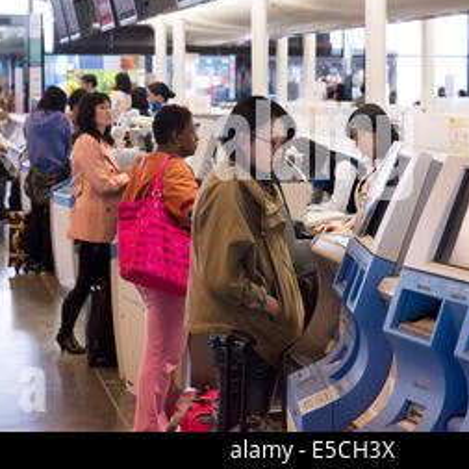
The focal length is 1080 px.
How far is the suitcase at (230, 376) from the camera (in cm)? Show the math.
Endpoints: (229, 334), (236, 431)
Actual span ≈ 32.2 cm
Span in the image = √((236 − 229)² + (431 − 334)²) = 97 px
Distance from the camera = focal length × actual span / span in the image = 1080 × 32.2 / 97 = 358.5 cm
